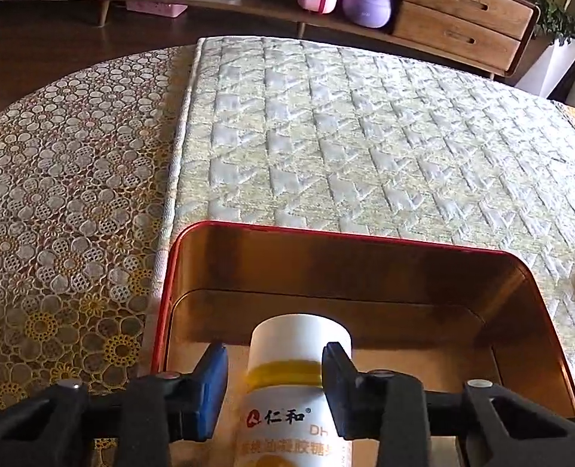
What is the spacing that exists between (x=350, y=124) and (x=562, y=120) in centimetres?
36.4

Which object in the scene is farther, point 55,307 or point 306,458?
point 55,307

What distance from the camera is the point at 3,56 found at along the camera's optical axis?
4.195 ft

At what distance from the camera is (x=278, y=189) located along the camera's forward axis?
12.19 inches

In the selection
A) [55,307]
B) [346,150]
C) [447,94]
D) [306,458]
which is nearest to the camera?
[306,458]

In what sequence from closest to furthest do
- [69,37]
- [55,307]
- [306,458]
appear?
1. [306,458]
2. [55,307]
3. [69,37]

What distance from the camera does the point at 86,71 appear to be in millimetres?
390

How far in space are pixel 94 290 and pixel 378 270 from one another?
0.504 feet

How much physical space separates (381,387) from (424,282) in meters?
0.142

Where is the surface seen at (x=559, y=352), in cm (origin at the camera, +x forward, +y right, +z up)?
(18.0, 13.0, -5.5)

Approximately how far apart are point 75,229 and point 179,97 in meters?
0.170

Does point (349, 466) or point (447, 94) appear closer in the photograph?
point (349, 466)

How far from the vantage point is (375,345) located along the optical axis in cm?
23.2

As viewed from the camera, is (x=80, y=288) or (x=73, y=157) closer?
(x=80, y=288)

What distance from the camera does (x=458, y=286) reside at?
0.766ft

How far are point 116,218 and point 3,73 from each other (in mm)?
1367

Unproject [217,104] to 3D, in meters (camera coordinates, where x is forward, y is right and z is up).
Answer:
(0.365, -0.058, 0.110)

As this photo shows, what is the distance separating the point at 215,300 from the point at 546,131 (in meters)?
0.472

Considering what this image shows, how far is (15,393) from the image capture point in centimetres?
18.1

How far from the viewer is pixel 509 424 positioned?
0.081m

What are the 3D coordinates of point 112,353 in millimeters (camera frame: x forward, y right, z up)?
(209, -88, -60)

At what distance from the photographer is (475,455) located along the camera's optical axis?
0.073 m

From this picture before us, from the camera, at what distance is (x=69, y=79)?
377 mm
